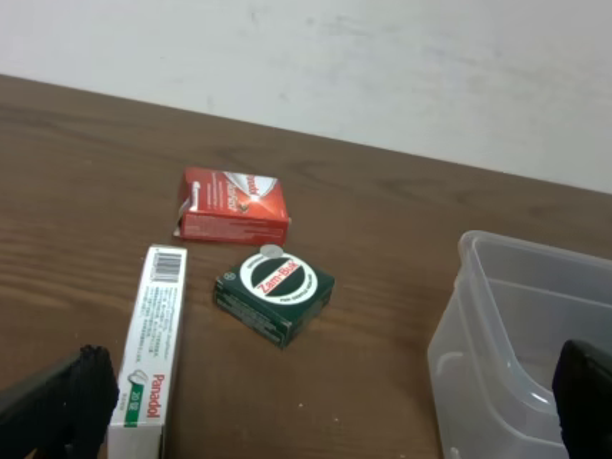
1. What's the remaining forward stroke to the red box at column 232, row 208?
10.6 inches
2. the slim white box at column 153, row 352 or the round logo closer to fingers
The slim white box
3. Which way is the red box at column 232, row 208 from the fingertips, left or right, and how far?
Left 3.0 inches
